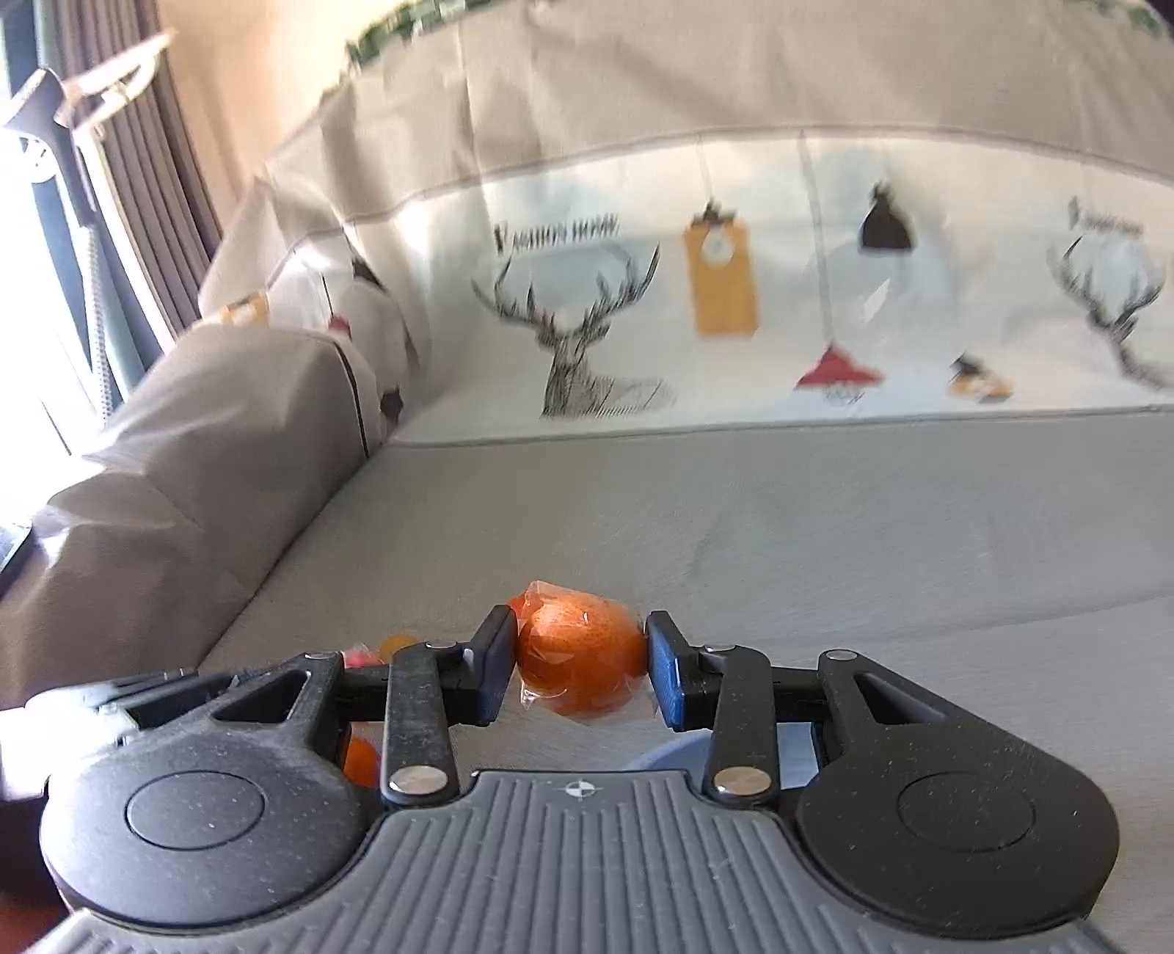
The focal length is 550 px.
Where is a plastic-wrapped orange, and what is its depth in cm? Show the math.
Location: (582, 654)
Edges: (575, 590), (587, 718)
Apparent span = √((587 - 575)² + (718 - 590)²) = 129 px
True span ≈ 3.1 cm
Depth = focal length · true span / apparent span = 550 · 3.1 / 129 = 13.2 cm
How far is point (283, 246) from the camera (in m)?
0.538
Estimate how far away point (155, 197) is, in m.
0.603
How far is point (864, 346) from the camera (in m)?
0.451
